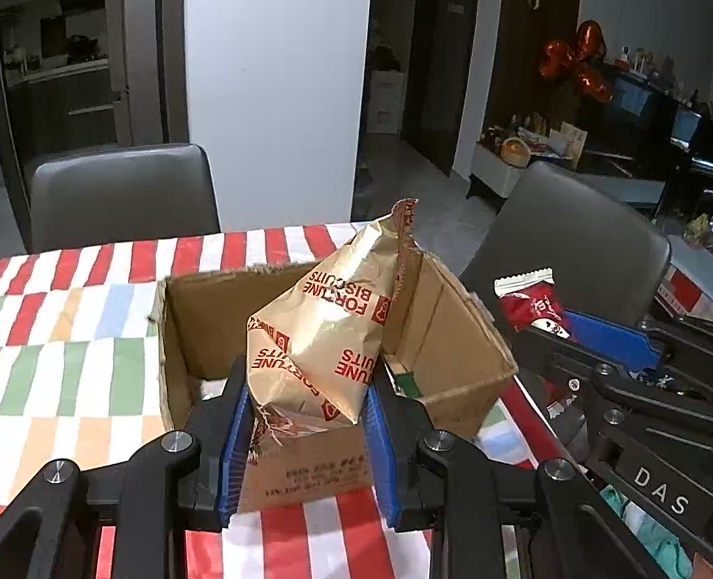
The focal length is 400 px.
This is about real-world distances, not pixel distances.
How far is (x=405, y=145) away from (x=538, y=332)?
3445 mm

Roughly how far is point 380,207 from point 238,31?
1.45 meters

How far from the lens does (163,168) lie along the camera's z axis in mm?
649

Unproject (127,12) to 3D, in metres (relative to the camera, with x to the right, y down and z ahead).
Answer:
(-0.779, -0.976, 0.987)

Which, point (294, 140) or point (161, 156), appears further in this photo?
point (294, 140)

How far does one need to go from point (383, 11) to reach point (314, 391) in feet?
12.99

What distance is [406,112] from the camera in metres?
3.34

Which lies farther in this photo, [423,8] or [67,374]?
[423,8]

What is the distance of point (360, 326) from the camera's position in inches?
4.09

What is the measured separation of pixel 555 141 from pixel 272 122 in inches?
77.14

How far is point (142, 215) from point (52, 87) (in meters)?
2.93

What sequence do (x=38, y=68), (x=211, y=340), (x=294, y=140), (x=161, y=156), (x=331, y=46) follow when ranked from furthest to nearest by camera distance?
1. (x=38, y=68)
2. (x=294, y=140)
3. (x=331, y=46)
4. (x=161, y=156)
5. (x=211, y=340)

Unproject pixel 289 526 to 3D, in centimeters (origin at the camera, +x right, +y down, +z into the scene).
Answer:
(-5.0, 20.0, 29.3)

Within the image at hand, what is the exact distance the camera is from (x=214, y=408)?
9.2 centimetres

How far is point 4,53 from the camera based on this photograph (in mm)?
2001

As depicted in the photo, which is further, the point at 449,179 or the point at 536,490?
the point at 449,179

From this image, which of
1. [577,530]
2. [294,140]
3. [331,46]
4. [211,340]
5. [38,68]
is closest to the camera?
[577,530]

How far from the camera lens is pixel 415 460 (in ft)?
0.26

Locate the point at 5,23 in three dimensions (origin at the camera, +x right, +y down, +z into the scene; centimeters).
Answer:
(-296.2, -229.0, 185.6)

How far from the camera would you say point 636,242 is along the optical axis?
588 millimetres

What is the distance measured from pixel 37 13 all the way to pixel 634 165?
5.25 metres

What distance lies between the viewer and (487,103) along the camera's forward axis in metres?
2.23

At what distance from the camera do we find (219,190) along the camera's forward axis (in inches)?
53.01
